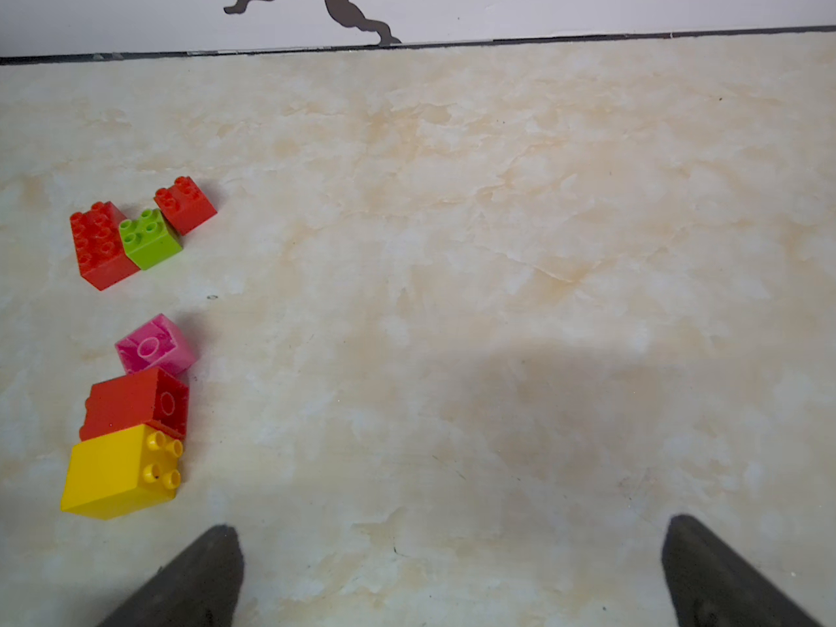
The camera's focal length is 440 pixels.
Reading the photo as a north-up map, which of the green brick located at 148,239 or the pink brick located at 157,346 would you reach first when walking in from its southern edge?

the pink brick

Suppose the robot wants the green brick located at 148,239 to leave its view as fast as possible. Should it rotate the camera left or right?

right

